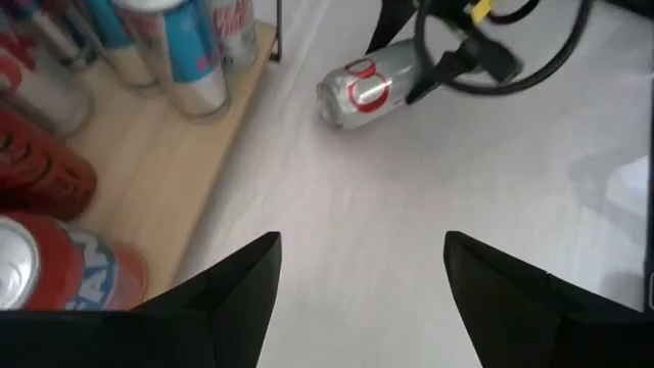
What is the depth value of the shelf at <153, 168> in meters?
0.292 m
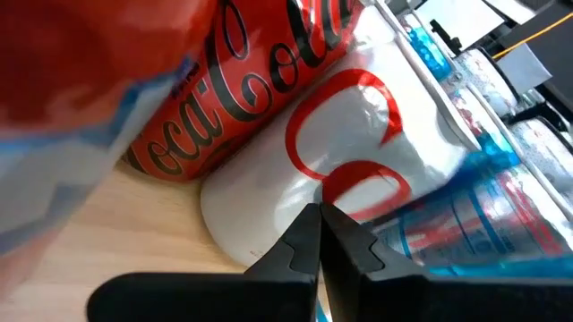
What is the depth value of the surface at <177, 149> in meters?
0.128 m
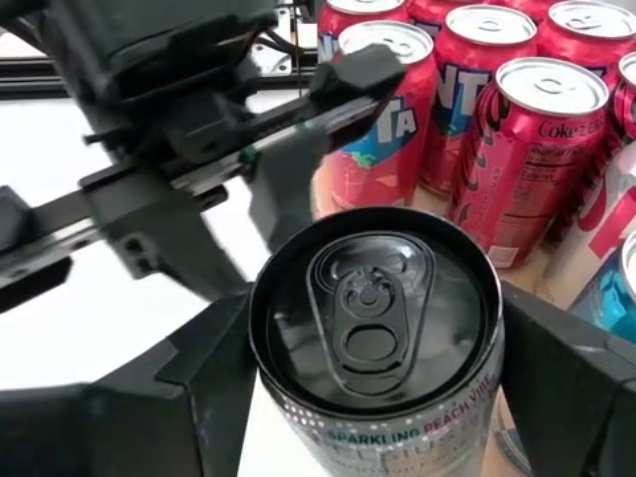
What is the depth value of the surface at <1, 88> in meters?
0.517 m
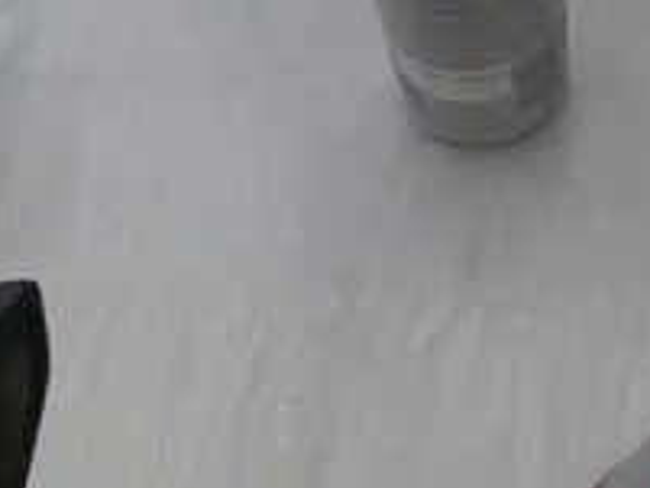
What is the depth value of the surface at <373, 79> in meters?
0.368 m
